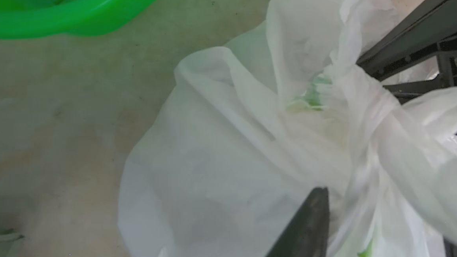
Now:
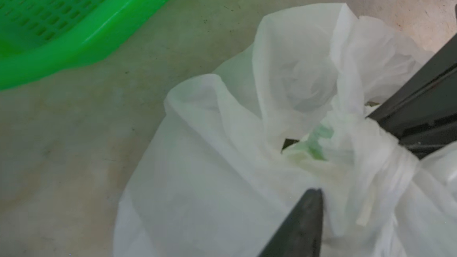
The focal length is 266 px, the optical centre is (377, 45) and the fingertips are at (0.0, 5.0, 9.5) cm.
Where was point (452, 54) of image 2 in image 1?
[430, 4]
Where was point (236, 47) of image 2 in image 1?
[241, 28]
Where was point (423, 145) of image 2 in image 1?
[404, 93]
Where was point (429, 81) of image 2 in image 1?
[408, 26]
